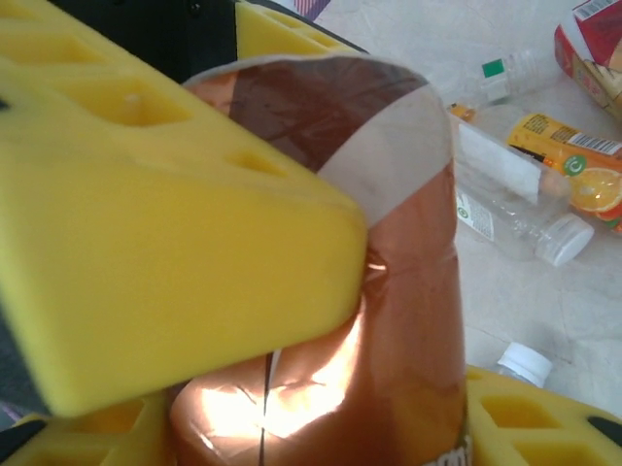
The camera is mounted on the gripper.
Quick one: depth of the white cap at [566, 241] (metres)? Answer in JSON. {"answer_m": 0.278}
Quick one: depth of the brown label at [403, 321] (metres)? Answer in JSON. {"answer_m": 0.051}
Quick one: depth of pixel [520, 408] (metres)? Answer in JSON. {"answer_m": 0.066}
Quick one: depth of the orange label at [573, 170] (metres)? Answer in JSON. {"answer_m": 0.297}
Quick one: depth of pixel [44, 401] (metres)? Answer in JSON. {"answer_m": 0.036}
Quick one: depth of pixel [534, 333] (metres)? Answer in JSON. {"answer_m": 0.311}
